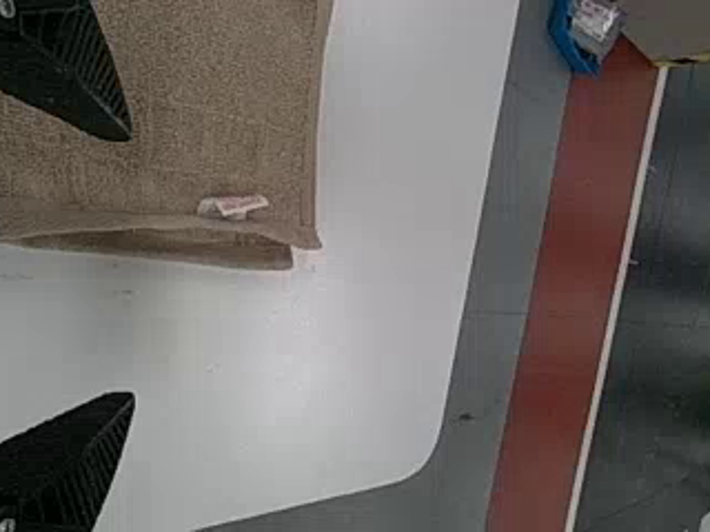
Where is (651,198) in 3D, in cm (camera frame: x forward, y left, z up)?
(278.5, -165.6, 38.0)

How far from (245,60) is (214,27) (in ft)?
0.072

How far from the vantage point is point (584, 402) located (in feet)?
8.558

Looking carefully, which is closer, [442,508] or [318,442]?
[318,442]

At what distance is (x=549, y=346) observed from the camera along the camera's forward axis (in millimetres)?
2252

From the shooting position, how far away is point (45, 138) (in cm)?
20.2

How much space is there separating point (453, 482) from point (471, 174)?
1803mm

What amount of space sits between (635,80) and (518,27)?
1.053 metres

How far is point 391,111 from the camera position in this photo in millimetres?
325

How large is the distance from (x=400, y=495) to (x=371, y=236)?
1.609 m

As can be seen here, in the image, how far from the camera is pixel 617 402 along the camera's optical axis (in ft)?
9.602

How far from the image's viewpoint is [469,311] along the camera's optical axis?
1801 mm

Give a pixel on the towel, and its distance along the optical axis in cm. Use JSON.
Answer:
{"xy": [205, 123], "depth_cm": 24.5}

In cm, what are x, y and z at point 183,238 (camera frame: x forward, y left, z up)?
(25.3, 9.2, 1.5)

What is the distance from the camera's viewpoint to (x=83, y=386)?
0.748 feet

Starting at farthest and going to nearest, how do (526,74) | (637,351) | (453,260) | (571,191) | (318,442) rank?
(637,351)
(571,191)
(526,74)
(453,260)
(318,442)

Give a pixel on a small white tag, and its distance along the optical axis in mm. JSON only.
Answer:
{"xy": [234, 207], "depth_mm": 264}

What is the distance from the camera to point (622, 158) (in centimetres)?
244.9

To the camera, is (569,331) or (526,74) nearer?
(526,74)
